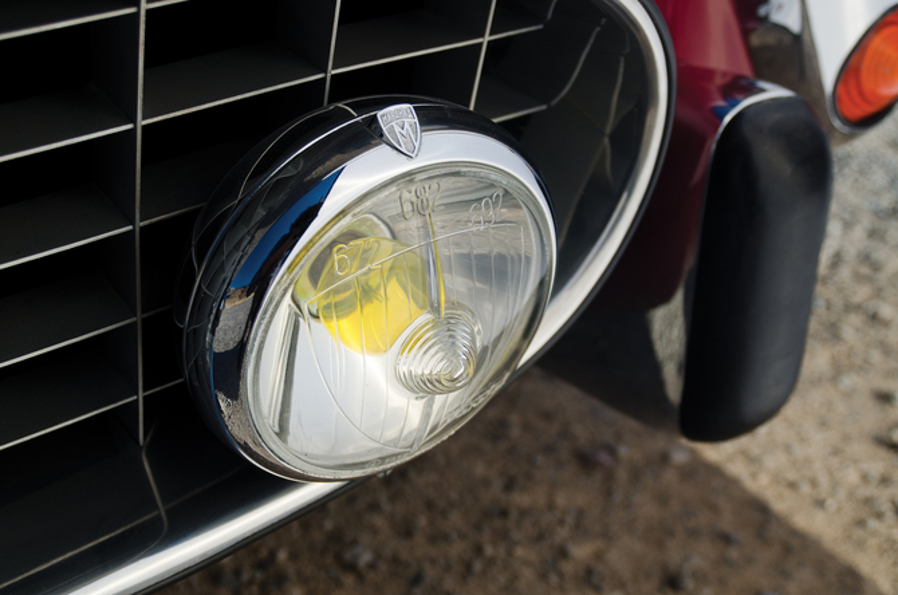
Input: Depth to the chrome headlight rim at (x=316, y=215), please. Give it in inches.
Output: About 17.8 in
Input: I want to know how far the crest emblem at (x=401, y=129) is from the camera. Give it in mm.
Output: About 471 mm
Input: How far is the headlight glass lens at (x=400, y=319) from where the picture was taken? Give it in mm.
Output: About 511 mm
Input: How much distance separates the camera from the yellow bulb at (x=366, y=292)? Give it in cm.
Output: About 49.4 cm
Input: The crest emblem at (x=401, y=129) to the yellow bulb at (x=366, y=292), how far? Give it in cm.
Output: About 6.9 cm
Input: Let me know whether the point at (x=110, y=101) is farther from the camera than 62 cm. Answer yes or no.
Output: No
